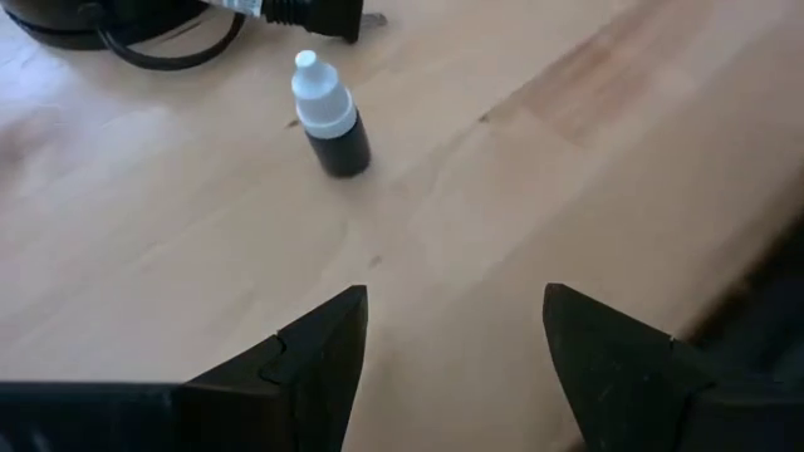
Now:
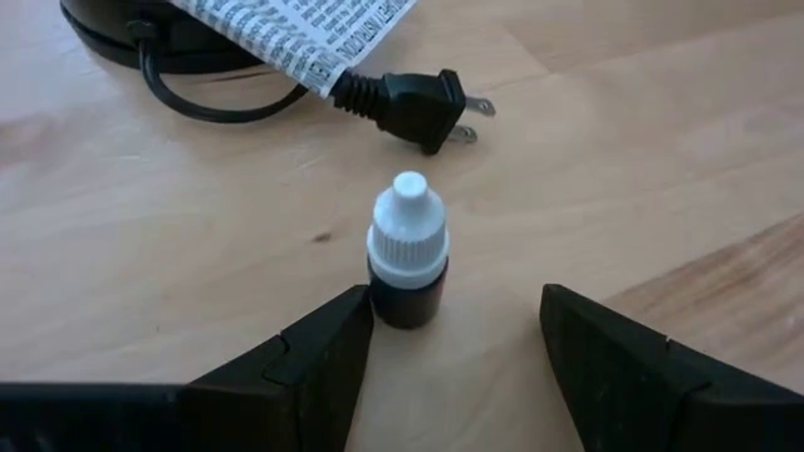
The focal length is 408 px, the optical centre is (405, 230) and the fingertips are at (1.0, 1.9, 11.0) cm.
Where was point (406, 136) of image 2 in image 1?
[329, 32]
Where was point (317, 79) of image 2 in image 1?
[247, 4]
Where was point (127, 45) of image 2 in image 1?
[84, 30]
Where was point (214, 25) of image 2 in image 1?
out of view
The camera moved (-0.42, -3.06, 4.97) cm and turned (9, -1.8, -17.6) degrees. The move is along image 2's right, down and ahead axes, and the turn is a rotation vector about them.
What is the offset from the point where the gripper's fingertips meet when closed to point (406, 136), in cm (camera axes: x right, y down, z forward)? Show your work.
In image 1: (329, 32)
Lens distortion: small
With the camera's turn undone = (329, 32) rotated by (-9, 1.8, 17.6) degrees = (396, 95)
Disparity in y = 95 - 136 = -41 px
Pixels from centre = 95 - 230 = -135 px
Depth = (focal length × move down - pixels from centre × move ahead) / disparity = (408 × (-3.06) - (-135) × 4.97) / (-41) = (-1248.48 - (-670.95)) / (-41) = -577.53 / (-41) = 14.1 cm
Right of the camera = (x - centre x) × depth / focal length = (406 - 405) × 14.1 / 408 = 0.0 cm
Down from the camera = (y - centre y) × depth / focal length = (136 - 230) × 14.1 / 408 = -3.2 cm
Offset = (right, down, depth) - fingertips = (0.0, -3.2, 14.1) - (1.0, 1.9, 11.0) = (-1.0, -5.1, 3.1) cm
Between the fingers? no
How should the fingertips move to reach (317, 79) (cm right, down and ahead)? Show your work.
In image 1: (247, 4)
Lens distortion: small, but the point shifts too little to triangulate reliably
Depth by eye ≈ 12.1 cm
Right of the camera = (x - centre x) × depth / focal length = (317 - 405) × 12.1 / 408 = -2.6 cm
Down from the camera = (y - centre y) × depth / focal length = (79 - 230) × 12.1 / 408 = -4.5 cm
Offset = (right, down, depth) - fingertips = (-2.6, -4.5, 12.1) - (1.0, 1.9, 11.0) = (-3.6, -6.4, 1.1) cm
Between the fingers? no
